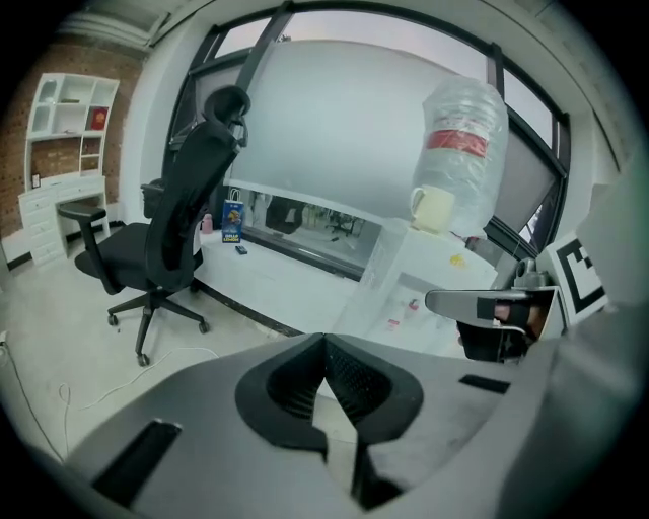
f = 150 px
More than 200 cm between the camera and point (x=308, y=241)?
A. Yes
B. No
-> B
More than 70 cm between the camera and point (x=433, y=151)?
A. Yes
B. No
-> B
More than 45 cm between the camera and point (x=253, y=158)?
A. Yes
B. No
-> A
More than 40 cm between the camera and point (x=225, y=204)?
A. Yes
B. No
-> A
